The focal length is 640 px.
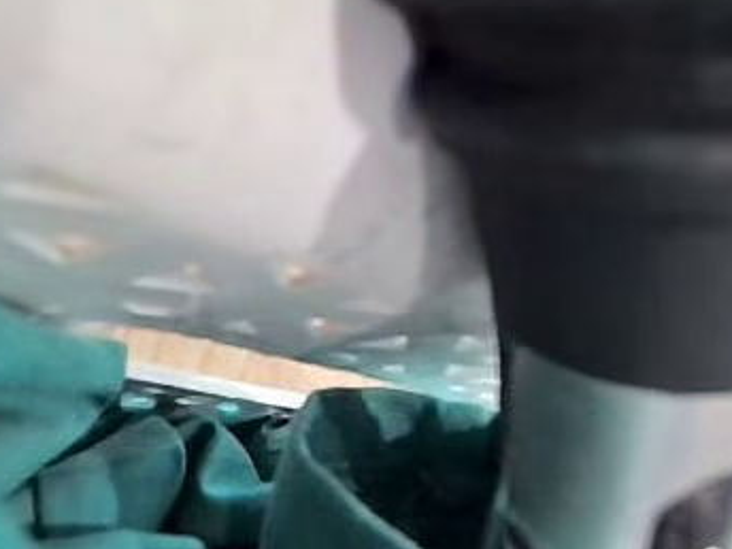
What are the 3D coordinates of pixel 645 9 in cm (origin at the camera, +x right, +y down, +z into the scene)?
(2.5, -2.4, 6.3)

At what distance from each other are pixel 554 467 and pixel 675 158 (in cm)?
3.9

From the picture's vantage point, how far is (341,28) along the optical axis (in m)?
0.088

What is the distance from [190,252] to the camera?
0.101 metres

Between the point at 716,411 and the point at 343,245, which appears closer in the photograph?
the point at 716,411

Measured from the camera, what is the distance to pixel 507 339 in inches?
2.97

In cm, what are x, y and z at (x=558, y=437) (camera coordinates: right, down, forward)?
(2.1, 1.8, 7.7)

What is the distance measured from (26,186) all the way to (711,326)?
0.084 metres

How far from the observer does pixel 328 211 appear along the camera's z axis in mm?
102

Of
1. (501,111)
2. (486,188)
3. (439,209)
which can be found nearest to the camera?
(501,111)

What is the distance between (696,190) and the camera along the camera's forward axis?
0.084 m

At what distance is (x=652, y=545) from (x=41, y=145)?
0.291 feet

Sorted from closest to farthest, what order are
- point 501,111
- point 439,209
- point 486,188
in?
point 501,111 → point 486,188 → point 439,209

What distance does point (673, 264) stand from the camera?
0.277ft

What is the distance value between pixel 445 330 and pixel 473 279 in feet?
0.055

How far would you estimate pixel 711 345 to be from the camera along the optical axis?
0.228 ft

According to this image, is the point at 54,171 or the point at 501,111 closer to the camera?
the point at 501,111

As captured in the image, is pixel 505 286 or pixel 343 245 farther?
pixel 343 245

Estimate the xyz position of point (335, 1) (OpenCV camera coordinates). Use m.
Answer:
(-0.005, -0.040, 0.092)

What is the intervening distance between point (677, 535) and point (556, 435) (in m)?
0.018

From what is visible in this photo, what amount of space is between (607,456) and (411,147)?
0.039 m

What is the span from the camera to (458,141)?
63 millimetres

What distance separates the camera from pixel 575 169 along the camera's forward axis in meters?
0.064
